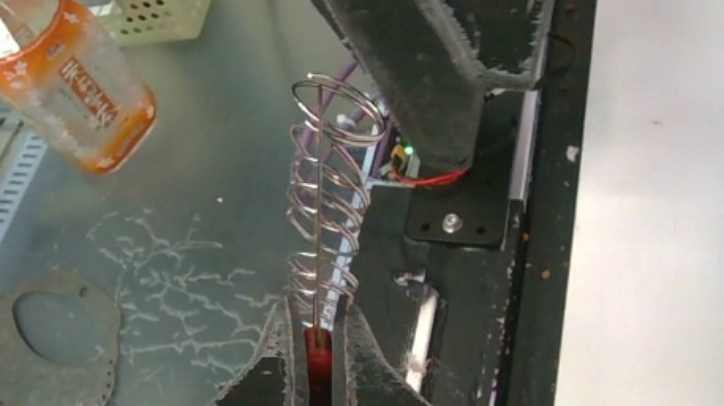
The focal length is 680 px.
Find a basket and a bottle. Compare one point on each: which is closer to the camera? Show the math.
Basket: at (163, 3), depth ~ 65.0 cm
Bottle: at (46, 57), depth ~ 51.9 cm
Comparison: 51.9 < 65.0
Closer: bottle
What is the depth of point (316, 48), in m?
0.633
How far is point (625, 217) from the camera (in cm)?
47.0
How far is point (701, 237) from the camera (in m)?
0.447
